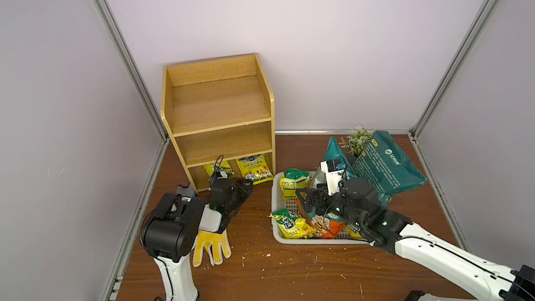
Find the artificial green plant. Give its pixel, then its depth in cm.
(356, 142), 96.8 cm
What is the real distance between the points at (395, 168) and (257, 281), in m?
0.538
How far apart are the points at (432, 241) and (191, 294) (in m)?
0.548
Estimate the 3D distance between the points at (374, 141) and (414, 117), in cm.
48.8
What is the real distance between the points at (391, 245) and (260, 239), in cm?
48.3
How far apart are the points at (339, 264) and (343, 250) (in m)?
0.050
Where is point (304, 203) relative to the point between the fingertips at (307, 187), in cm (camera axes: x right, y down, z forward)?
-1.7, 3.4, -6.8
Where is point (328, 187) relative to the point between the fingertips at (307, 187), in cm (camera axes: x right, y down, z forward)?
4.1, -1.2, -9.2
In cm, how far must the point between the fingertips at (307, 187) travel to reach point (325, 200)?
10.3
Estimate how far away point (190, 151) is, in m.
0.953
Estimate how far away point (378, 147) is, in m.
0.832
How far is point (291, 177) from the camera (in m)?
0.939
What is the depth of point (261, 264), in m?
0.863
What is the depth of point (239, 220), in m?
0.975
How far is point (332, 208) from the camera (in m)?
0.674
